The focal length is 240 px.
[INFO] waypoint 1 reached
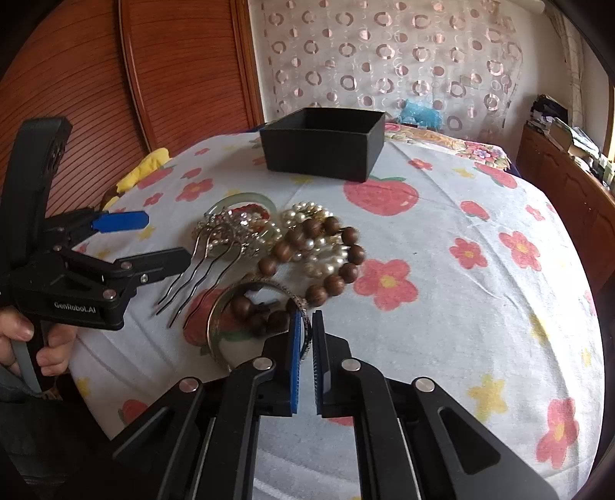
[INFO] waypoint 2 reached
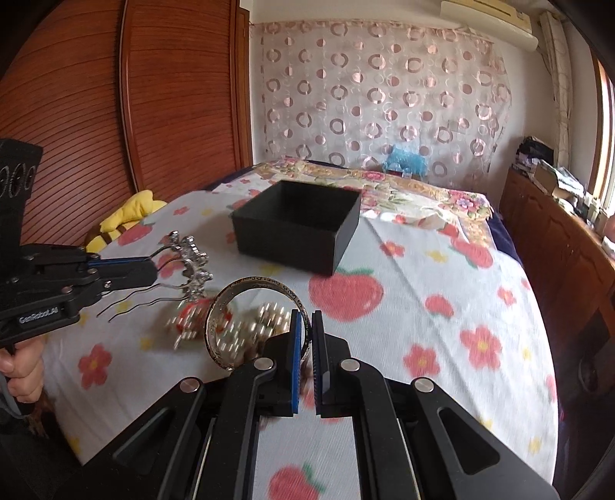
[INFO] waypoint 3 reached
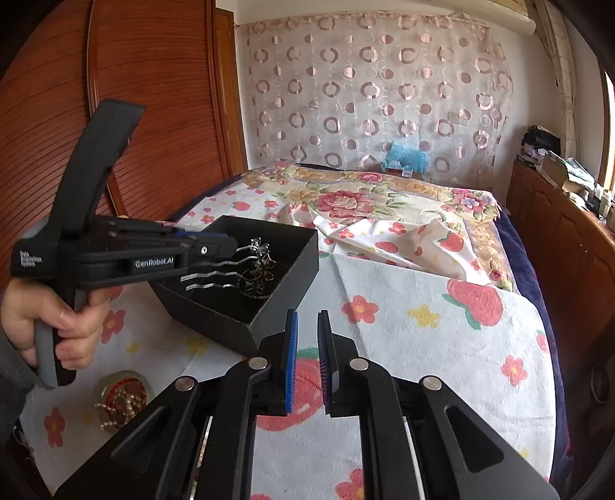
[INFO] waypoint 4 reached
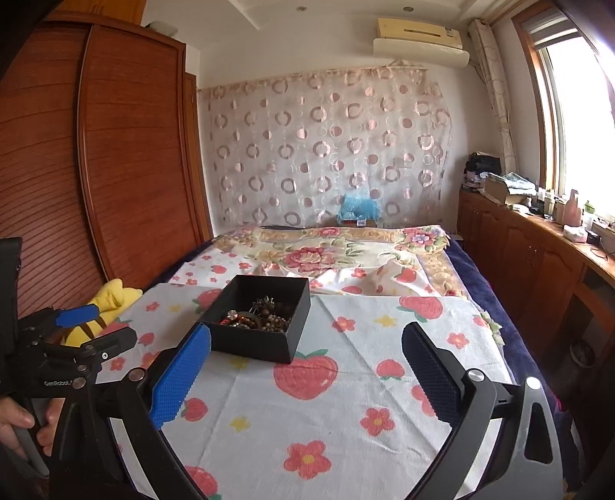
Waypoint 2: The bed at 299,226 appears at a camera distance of 9.2 inches.
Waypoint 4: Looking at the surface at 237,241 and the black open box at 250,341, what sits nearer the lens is the black open box at 250,341.
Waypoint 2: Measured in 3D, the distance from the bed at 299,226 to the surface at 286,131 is 84.7 inches.
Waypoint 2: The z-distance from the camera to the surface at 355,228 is 13.0 inches.
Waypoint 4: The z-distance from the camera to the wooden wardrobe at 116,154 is 27.2 inches.
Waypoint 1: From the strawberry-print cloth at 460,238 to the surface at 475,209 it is 2.4 inches.
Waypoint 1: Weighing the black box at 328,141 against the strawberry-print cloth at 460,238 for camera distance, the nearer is the strawberry-print cloth.
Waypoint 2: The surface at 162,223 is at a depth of 14.6 inches.
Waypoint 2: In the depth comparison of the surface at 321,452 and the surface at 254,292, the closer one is the surface at 321,452.
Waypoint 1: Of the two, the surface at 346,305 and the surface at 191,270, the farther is the surface at 191,270.
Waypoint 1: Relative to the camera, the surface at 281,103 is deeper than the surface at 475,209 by 68.6 inches.
